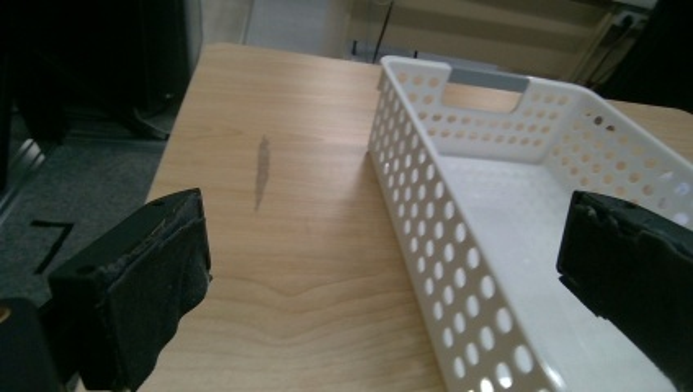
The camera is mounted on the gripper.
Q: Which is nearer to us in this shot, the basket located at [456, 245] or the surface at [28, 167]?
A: It's the basket located at [456, 245].
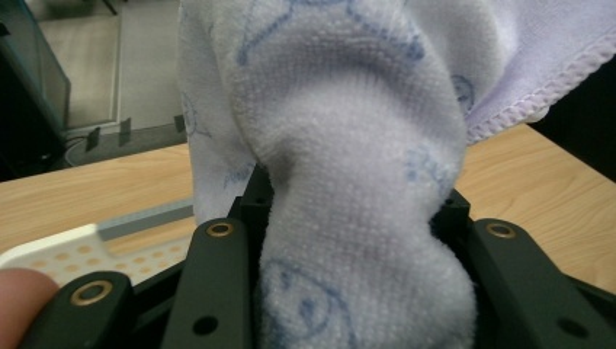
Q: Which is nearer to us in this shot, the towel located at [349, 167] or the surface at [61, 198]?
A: It's the towel located at [349, 167].
